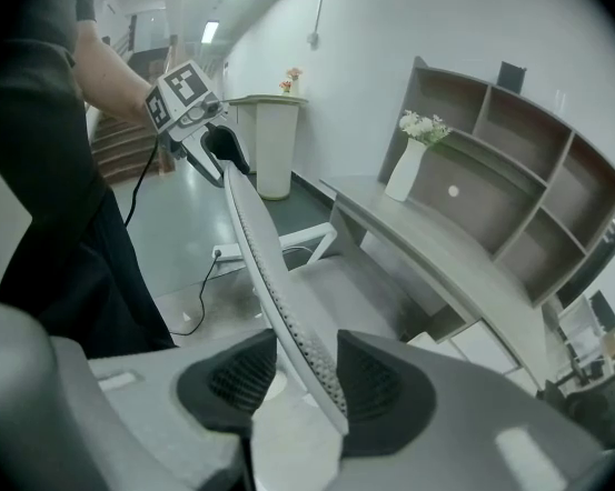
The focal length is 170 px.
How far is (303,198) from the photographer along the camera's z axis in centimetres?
146.2

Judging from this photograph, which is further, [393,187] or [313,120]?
[313,120]

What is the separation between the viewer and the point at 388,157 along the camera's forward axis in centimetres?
69.0

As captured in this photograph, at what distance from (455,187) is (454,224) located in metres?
0.175

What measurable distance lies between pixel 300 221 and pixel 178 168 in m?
1.872

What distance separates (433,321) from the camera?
0.662 meters

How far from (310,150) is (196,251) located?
1219 mm

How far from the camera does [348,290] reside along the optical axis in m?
0.662

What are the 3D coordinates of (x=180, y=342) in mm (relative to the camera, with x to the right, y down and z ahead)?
(-711, 544, 725)

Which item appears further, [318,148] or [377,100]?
[318,148]

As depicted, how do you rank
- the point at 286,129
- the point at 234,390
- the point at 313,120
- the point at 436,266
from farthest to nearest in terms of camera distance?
1. the point at 313,120
2. the point at 286,129
3. the point at 436,266
4. the point at 234,390

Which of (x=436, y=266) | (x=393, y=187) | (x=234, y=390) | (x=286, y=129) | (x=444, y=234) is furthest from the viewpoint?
(x=286, y=129)

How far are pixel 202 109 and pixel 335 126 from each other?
3.827ft

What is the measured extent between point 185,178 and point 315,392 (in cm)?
213.9

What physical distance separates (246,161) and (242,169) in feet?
0.049

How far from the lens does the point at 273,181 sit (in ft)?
4.241

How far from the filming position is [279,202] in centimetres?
135.8

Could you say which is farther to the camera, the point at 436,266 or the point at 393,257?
the point at 393,257

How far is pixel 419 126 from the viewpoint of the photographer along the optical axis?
450 millimetres

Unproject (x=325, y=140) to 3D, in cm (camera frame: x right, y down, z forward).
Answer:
(14.1, -83.6, 120.5)

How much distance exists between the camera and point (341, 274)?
716mm

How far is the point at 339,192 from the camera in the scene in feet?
1.935

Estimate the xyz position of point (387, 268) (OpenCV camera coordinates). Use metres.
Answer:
(0.486, 0.138, 0.957)
